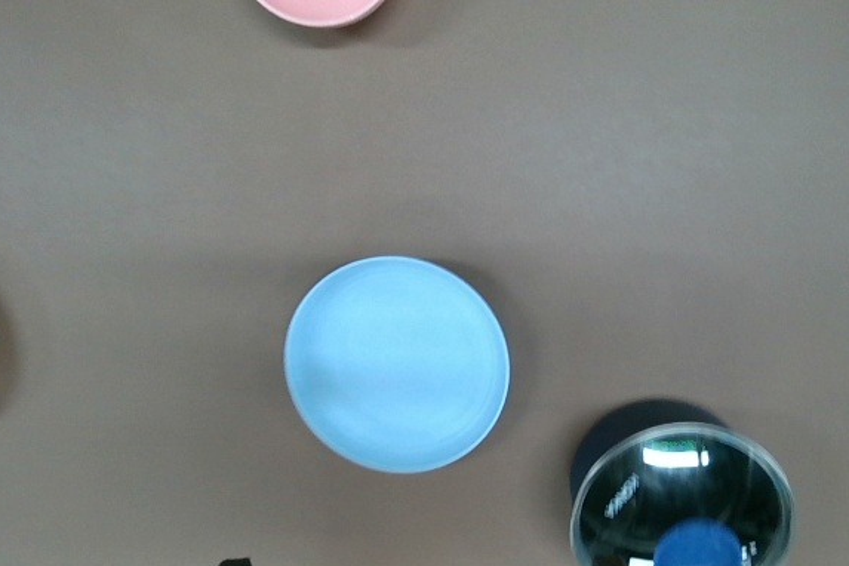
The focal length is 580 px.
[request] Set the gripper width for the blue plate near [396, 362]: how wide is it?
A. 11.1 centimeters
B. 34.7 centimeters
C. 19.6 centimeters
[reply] C
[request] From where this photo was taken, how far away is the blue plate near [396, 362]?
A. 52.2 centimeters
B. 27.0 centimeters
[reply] A
